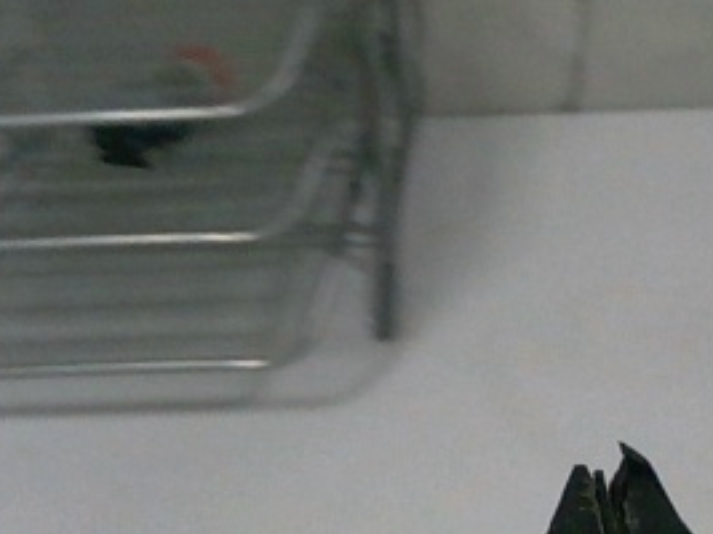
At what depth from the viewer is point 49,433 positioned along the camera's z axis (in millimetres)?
531

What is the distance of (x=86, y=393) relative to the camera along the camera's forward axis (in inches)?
21.79

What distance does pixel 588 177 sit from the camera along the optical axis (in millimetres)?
686

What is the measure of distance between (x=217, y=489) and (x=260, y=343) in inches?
4.18

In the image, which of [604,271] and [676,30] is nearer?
[604,271]

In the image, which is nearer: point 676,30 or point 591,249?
point 591,249

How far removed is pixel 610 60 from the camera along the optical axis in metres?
0.741

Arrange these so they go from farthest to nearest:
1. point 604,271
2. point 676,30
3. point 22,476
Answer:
point 676,30, point 604,271, point 22,476

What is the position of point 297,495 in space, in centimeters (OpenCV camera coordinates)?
(-2.5, 10.1, 47.8)

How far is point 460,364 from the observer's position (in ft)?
1.781

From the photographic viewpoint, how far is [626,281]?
0.590m

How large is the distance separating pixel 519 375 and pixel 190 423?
6.39 inches

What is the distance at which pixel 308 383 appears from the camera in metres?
0.543

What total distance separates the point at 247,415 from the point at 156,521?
73 millimetres

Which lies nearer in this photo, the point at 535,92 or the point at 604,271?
the point at 604,271

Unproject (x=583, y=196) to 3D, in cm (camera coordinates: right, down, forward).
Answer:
(14.5, -4.5, 66.7)

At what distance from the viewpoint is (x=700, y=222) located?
63.3 cm

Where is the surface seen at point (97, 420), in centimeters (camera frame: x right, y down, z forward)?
(-12.4, 7.4, 53.5)

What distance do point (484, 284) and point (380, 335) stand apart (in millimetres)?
72

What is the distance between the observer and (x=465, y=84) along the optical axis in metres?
0.765

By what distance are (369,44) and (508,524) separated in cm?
26.2

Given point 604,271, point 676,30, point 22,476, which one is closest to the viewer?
point 22,476

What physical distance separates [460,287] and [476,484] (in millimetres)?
152
